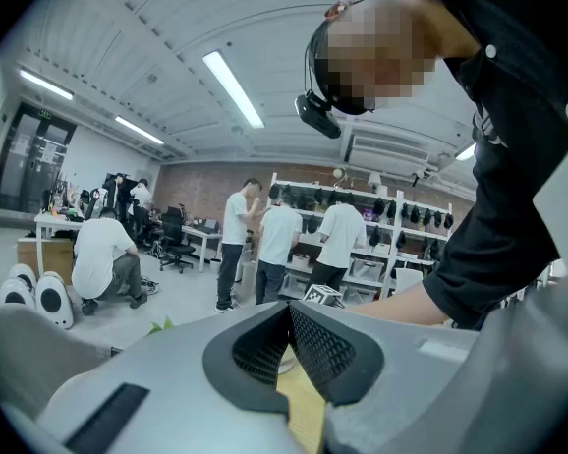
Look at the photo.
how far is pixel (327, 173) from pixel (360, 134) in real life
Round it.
It comes to 3ft.
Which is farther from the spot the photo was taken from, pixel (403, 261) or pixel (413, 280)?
Pixel (403, 261) is more distant.
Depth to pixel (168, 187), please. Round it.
Its depth is about 12ft.
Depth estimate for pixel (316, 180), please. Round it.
About 9ft.
